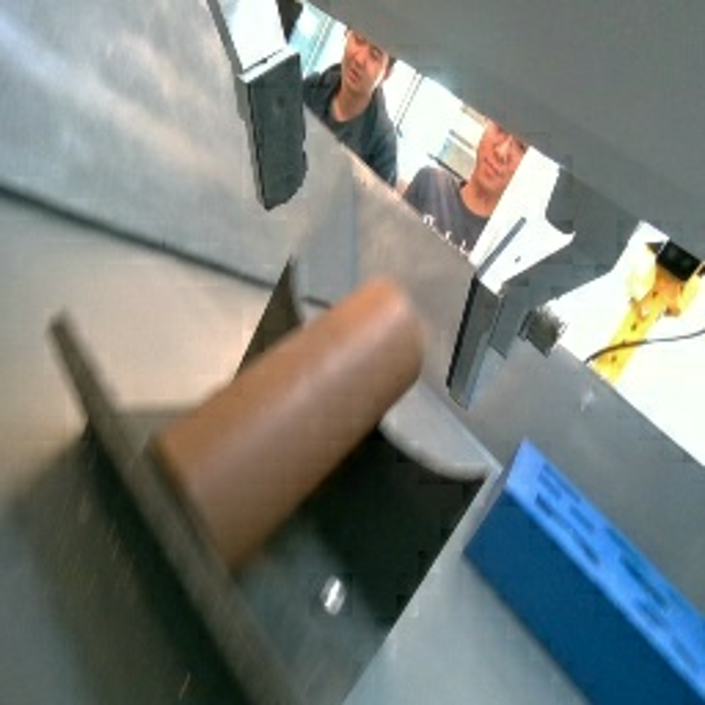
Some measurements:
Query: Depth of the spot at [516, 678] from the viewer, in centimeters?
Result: 23.5 cm
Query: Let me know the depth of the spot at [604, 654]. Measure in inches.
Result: 10.4 in
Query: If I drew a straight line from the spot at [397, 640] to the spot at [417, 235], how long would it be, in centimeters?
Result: 51.6 cm
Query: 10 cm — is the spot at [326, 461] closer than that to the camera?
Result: No
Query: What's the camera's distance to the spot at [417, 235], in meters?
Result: 0.649 m
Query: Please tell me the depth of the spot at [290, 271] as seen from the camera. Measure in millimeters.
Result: 215 mm
